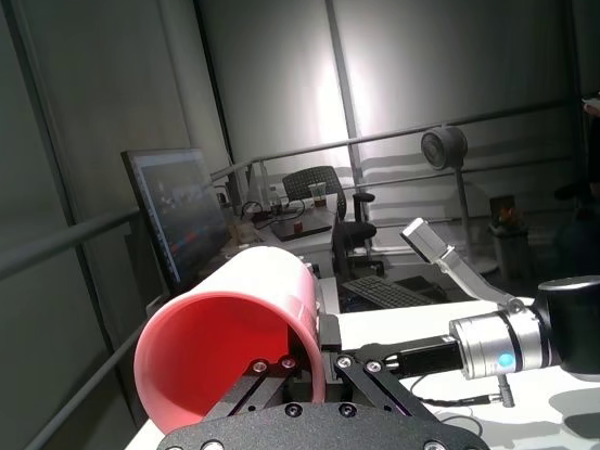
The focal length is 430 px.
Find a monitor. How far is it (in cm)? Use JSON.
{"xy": [169, 180], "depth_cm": 120.9}
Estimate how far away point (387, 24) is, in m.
2.909
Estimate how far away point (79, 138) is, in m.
1.435
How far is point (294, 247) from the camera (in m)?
1.592
